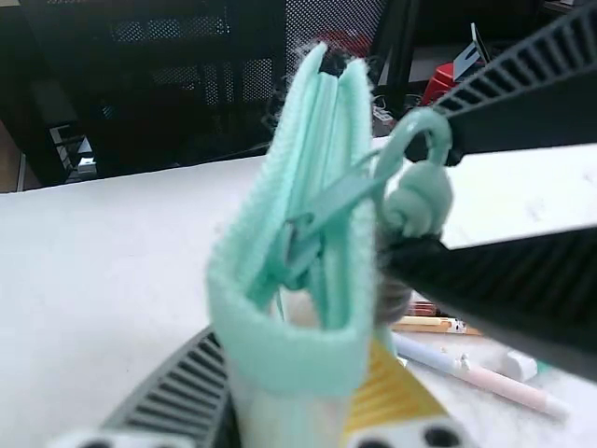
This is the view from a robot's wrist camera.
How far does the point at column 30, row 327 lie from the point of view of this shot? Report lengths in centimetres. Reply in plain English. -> Relative to the camera, the point at column 30, row 327 sits at a depth of 32.3 centimeters.
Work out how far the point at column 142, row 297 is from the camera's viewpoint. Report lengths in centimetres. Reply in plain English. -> The distance from the camera to the point at column 142, row 297 comes out to 34.9 centimeters.
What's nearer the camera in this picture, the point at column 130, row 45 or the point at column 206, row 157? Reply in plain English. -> The nearer to the camera, of the point at column 130, row 45 and the point at column 206, row 157, is the point at column 130, row 45.
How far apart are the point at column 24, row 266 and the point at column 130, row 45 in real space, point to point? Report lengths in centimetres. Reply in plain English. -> Between the point at column 24, row 266 and the point at column 130, row 45, the distance is 31.0 centimeters.
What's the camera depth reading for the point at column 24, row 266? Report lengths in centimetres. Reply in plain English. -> The camera depth at the point at column 24, row 266 is 37.4 centimeters.
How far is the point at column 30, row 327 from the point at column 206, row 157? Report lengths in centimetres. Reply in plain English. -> Between the point at column 30, row 327 and the point at column 206, row 157, the distance is 42.3 centimeters.
